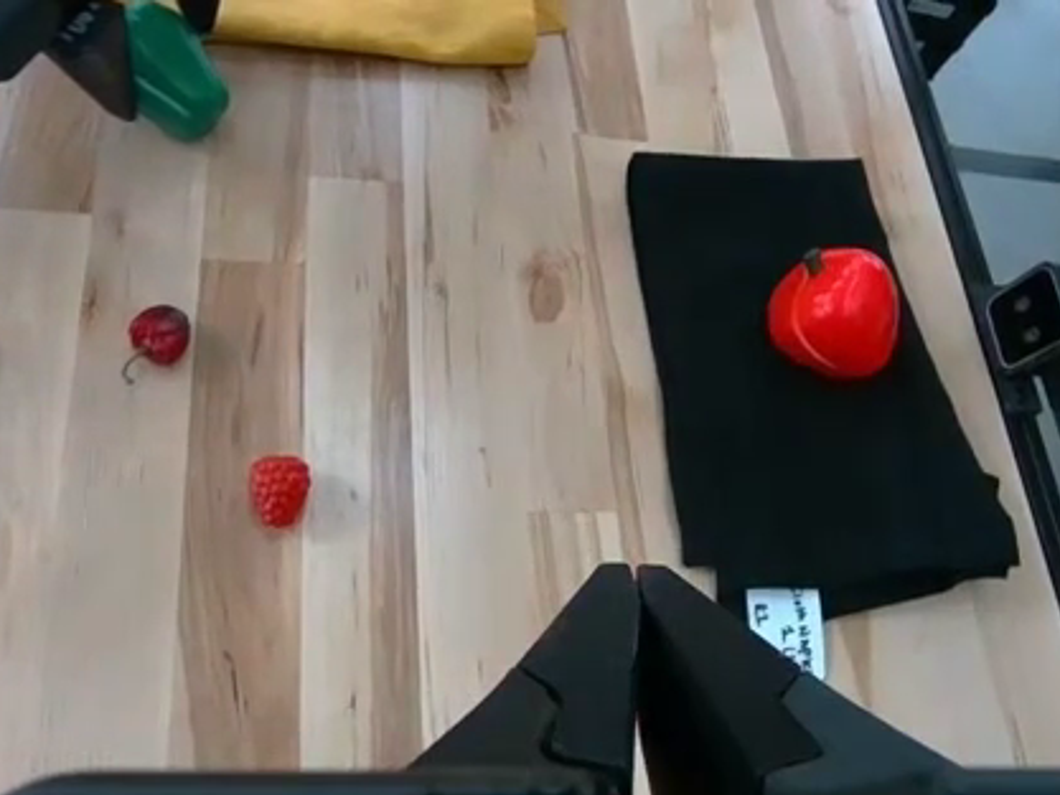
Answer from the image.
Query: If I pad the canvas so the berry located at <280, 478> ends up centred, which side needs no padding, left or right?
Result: Right
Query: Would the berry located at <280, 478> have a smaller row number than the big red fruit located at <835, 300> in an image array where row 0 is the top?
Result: No
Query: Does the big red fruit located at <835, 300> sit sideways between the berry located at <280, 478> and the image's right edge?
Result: Yes
